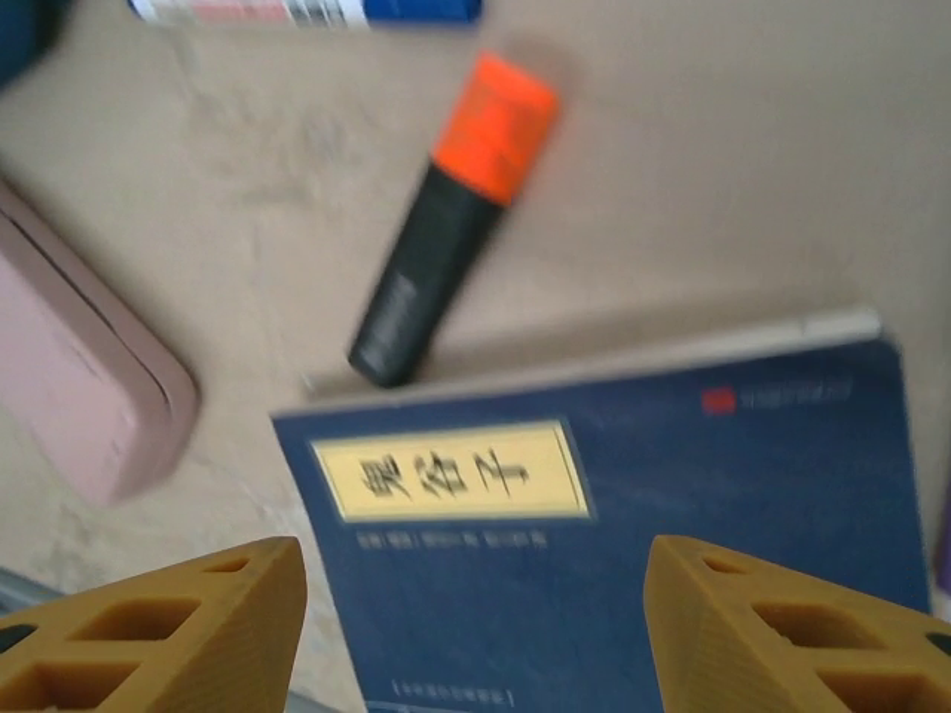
Query: With columns numbered from the right edge, is the column shift that would bring the pink case at (x=75, y=372) to the centre negative or positive?
Result: Negative.
Query: Drawing a vertical line through the highlighter at (x=453, y=216), how many of the blue book at (x=624, y=520) and the highlighter at (x=453, y=216) lie strictly to its left in the picture: none or one?
Result: None.
Query: To place a cup beside the highlighter at (x=453, y=216) on the side away from the blue book at (x=624, y=520), should it go right or left of the highlighter at (x=453, y=216) in the image?
Result: Left.
